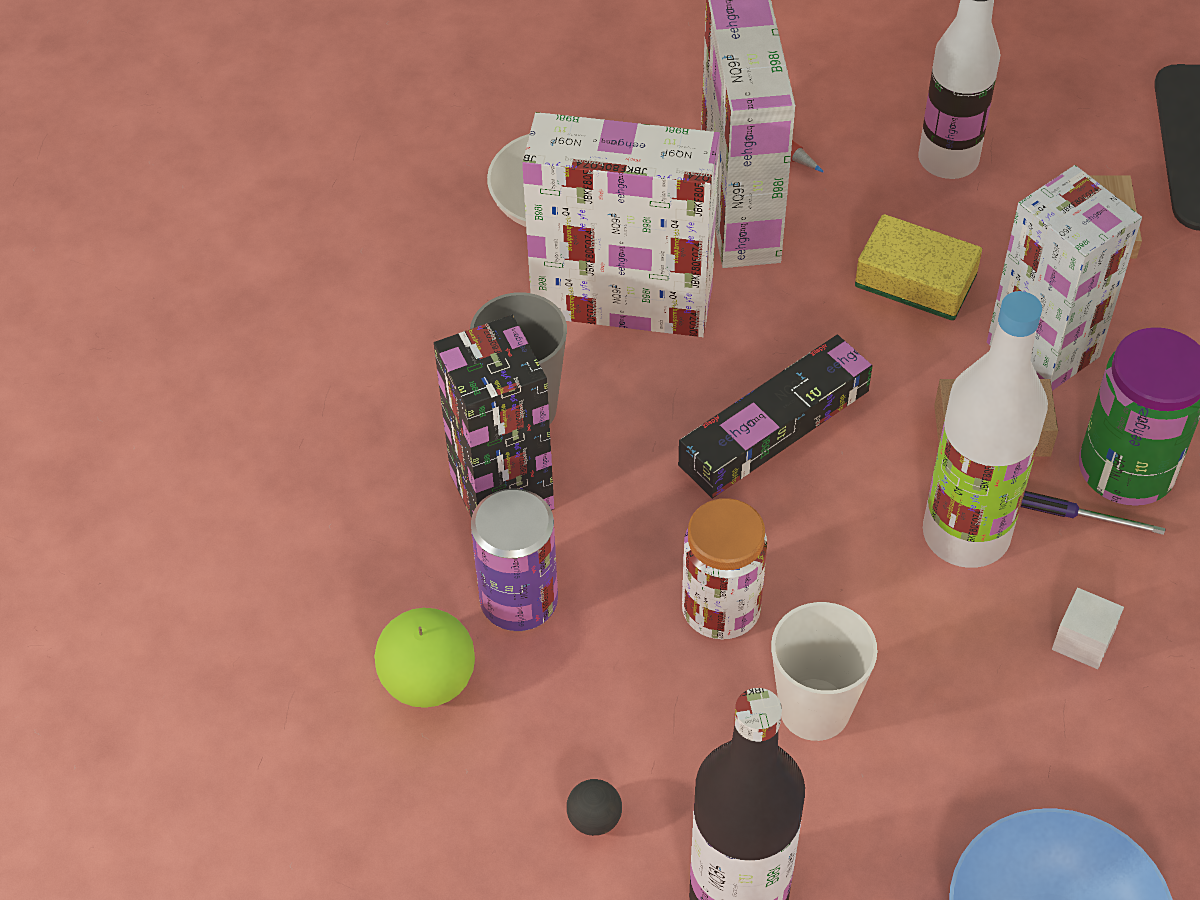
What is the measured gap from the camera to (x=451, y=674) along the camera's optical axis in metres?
1.60

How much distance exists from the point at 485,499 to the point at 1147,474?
1.838 feet

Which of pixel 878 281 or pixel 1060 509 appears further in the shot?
pixel 878 281

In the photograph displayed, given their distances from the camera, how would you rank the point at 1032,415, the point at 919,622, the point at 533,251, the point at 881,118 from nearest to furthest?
the point at 1032,415, the point at 919,622, the point at 533,251, the point at 881,118

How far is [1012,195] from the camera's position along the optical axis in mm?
1967

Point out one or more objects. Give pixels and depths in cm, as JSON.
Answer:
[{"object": "bottle", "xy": [988, 443], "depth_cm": 157.7}, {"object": "box", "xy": [622, 221], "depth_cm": 175.8}]

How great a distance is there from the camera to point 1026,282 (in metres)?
1.76

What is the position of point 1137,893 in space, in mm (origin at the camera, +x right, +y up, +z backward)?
(404, -333, -1524)

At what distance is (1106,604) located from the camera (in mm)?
1652

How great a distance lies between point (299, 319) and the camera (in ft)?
6.20

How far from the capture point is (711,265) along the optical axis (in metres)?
1.85

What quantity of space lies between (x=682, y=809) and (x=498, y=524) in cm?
26.7

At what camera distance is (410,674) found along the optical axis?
1597 mm

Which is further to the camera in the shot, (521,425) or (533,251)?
(533,251)

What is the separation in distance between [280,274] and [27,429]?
10.90 inches

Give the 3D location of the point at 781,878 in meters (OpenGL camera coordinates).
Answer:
(0.130, -0.308, -1.457)

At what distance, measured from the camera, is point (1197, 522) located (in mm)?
1745

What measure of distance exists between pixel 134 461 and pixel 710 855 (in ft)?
2.21
